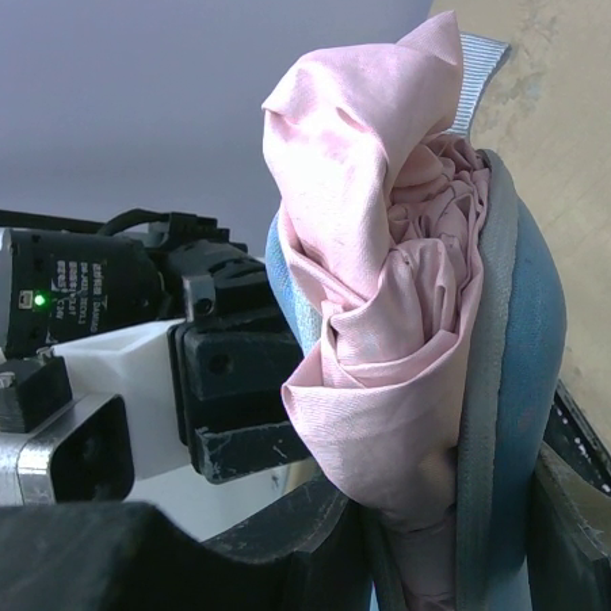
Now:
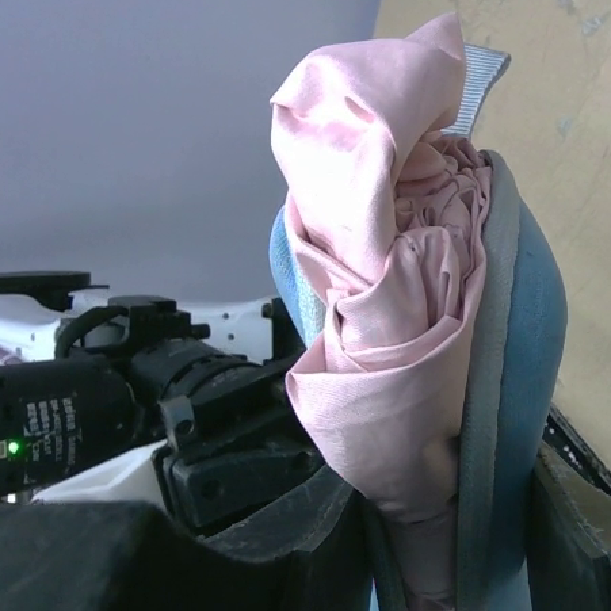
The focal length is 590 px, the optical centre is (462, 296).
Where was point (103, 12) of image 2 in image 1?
out of view
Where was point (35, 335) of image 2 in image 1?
hidden
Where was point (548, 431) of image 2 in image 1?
[558, 424]
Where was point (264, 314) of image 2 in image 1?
hidden
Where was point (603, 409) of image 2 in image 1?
out of view
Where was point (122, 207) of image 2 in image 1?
[161, 143]
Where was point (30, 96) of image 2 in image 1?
[85, 19]
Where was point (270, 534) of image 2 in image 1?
on the gripper
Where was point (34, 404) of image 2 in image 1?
moved
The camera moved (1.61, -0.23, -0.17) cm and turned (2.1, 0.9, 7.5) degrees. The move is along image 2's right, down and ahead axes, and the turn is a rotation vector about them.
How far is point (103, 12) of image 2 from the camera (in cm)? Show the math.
In image 1: out of view, so can't triangulate
Estimated depth ~ 54.6 cm
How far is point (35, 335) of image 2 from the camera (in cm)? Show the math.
In image 1: hidden, so can't triangulate
Estimated depth ~ 39.1 cm
